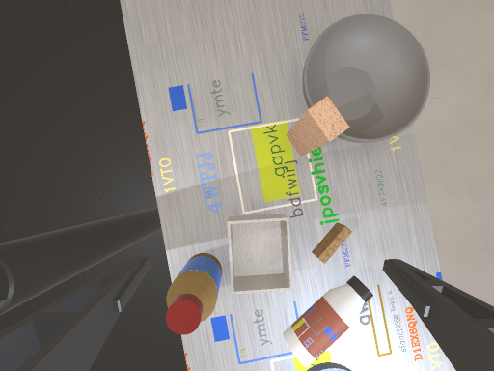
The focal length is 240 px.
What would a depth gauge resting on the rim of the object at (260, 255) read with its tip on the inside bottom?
Approximately 4.5 cm

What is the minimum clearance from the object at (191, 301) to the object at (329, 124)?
Approximately 17.6 cm

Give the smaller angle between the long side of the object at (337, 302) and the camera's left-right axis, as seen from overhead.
Approximately 42 degrees

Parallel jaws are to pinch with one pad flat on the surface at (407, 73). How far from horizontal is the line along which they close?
Approximately 33 degrees

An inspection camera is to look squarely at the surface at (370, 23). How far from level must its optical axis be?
Approximately 9 degrees

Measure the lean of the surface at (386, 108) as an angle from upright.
Approximately 56 degrees

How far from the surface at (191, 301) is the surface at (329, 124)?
Approximately 19.9 cm

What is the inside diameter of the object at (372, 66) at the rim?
Approximately 14.2 cm

